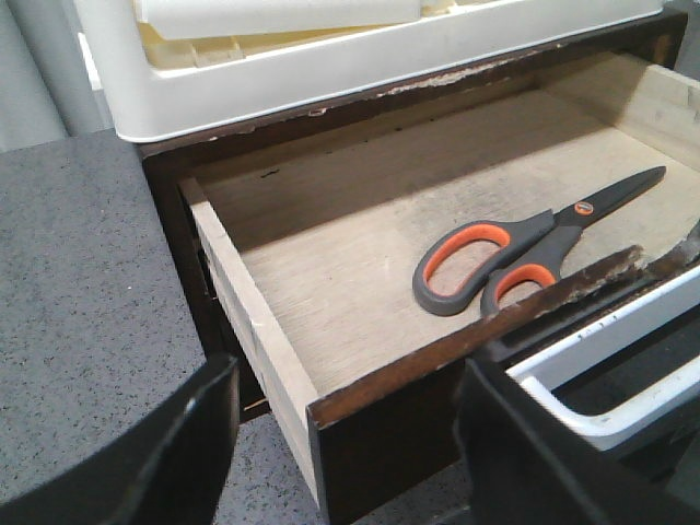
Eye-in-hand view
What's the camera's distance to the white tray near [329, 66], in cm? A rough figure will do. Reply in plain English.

Approximately 26 centimeters.

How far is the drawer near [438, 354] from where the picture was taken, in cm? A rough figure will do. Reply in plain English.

Maybe 17 centimeters.

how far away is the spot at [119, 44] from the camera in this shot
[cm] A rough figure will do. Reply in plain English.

Close to 21 centimeters.

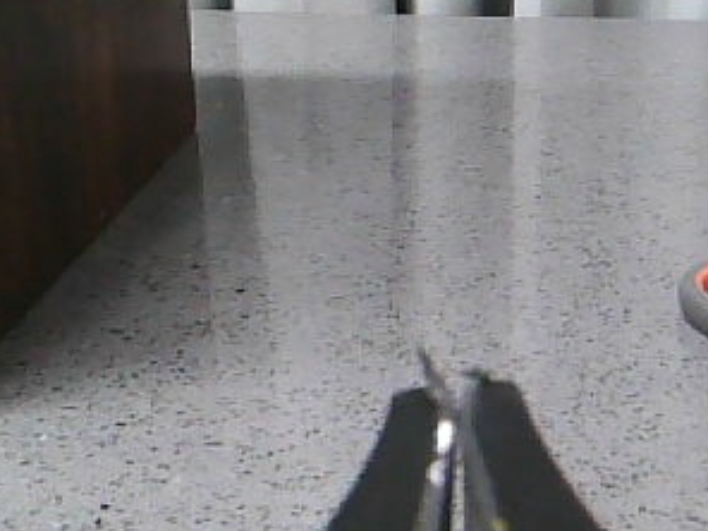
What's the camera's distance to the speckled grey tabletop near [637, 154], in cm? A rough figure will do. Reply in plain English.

Approximately 50 centimeters.

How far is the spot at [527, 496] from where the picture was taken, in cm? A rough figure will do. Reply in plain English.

Maybe 9 centimeters.

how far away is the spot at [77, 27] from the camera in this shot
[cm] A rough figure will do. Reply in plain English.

Close to 40 centimeters.

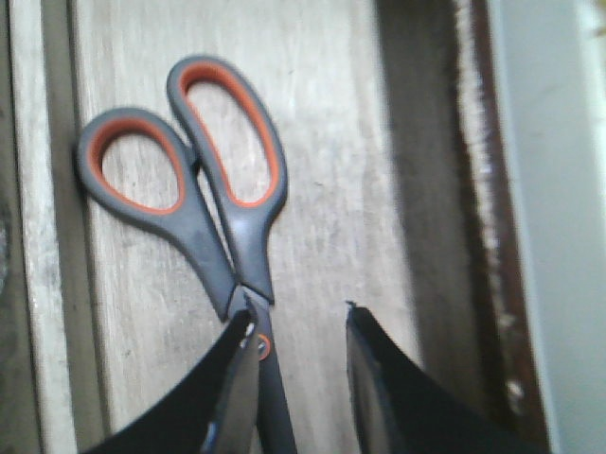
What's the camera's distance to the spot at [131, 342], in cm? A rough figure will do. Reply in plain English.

Approximately 18 centimeters.

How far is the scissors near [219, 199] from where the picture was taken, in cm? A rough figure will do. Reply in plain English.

Maybe 19 centimeters.

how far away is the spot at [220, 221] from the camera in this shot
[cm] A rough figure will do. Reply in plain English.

Close to 20 centimeters.

